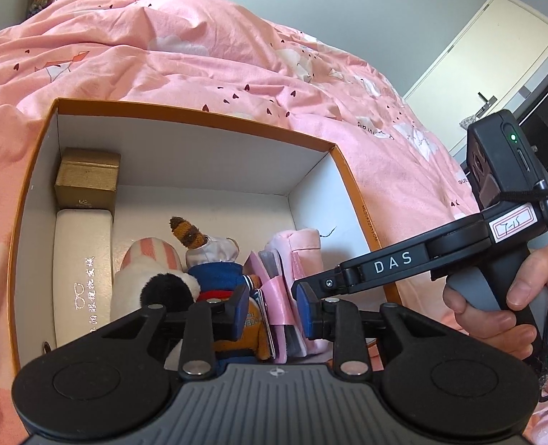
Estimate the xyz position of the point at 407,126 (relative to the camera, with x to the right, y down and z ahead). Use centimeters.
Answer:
(52.2, -37.7, 91.0)

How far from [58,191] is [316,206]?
0.287 metres

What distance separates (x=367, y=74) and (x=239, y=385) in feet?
4.520

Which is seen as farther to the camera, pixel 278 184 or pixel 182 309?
pixel 278 184

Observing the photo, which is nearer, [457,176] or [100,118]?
[100,118]

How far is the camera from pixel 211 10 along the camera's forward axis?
0.453 meters

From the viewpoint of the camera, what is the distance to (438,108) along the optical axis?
193.0 cm

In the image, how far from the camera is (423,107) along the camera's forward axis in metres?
2.083

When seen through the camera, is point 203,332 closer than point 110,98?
Yes

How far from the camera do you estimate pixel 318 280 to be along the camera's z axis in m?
0.184

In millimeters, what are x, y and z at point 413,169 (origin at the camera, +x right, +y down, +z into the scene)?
(263, -101, 453)

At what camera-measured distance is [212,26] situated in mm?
453

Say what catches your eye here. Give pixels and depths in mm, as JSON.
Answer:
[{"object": "long white case", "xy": [83, 269], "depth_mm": 179}, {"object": "striped plush", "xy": [145, 269], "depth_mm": 174}, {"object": "gold carton", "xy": [86, 179], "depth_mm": 186}]

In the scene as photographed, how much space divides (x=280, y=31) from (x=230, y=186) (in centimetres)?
91.9

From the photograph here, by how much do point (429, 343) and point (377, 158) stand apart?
0.381m

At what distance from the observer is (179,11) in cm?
43.2

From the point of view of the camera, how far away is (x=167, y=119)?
0.209 meters

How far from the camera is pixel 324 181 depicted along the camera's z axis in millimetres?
321
